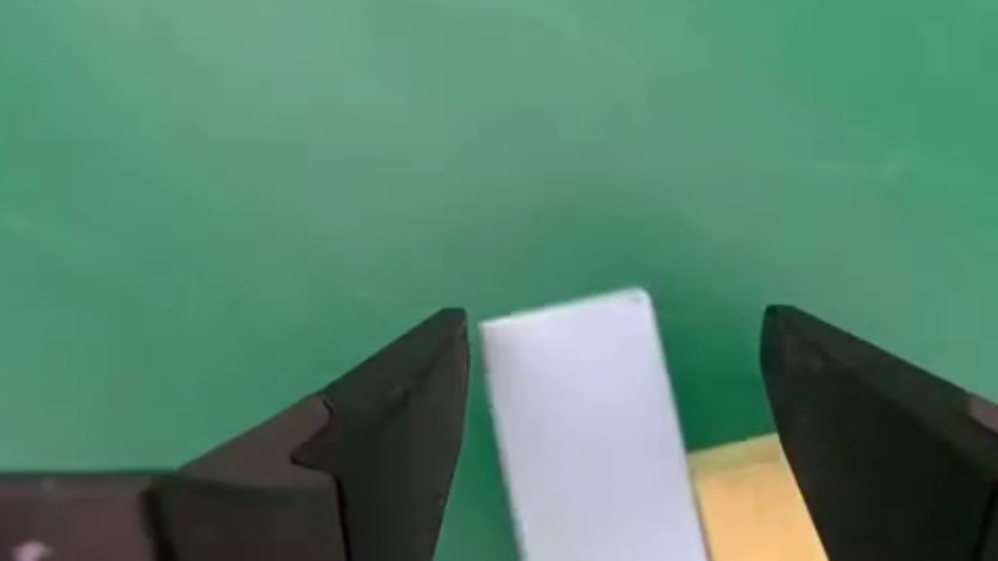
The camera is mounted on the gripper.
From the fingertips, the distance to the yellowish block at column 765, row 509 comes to 3.7 cm.
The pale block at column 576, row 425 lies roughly 1.6 cm from the fingertips.
